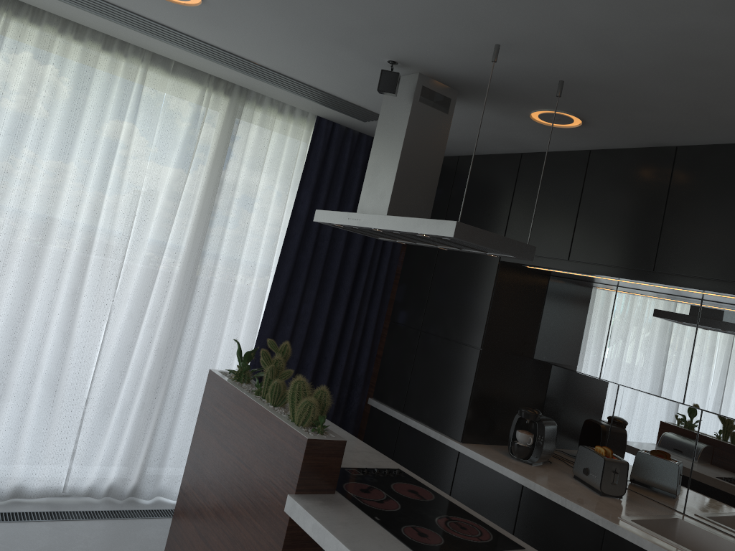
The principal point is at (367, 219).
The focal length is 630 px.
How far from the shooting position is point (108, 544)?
10.4 feet

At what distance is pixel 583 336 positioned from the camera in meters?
3.81

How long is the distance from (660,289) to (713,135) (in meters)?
0.86

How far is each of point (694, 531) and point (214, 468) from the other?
2344 millimetres

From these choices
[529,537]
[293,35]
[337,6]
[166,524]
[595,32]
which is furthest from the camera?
[166,524]

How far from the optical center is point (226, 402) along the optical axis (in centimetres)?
295

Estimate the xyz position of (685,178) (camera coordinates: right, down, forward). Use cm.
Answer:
(151, -19, 301)

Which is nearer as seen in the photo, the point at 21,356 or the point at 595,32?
the point at 595,32

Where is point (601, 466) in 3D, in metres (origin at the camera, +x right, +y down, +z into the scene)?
(1.22, 1.29, 3.30)

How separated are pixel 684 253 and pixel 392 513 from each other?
5.77 ft

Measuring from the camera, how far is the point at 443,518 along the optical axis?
2413mm

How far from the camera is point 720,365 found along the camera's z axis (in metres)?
3.14

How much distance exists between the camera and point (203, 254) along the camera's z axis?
3.90 metres

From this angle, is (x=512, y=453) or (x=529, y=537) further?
(x=512, y=453)

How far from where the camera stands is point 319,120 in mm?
4256

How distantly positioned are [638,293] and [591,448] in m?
0.90

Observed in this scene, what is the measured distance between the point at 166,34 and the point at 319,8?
3.68 ft

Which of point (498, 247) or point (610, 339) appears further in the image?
point (610, 339)

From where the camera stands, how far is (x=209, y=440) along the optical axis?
299cm

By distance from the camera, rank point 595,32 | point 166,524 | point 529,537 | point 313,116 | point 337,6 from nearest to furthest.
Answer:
1. point 595,32
2. point 337,6
3. point 529,537
4. point 166,524
5. point 313,116

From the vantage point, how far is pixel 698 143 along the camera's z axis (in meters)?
2.99

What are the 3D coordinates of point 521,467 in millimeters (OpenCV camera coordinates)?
(851, 1373, 3502)

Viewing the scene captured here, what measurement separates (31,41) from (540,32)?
2652mm
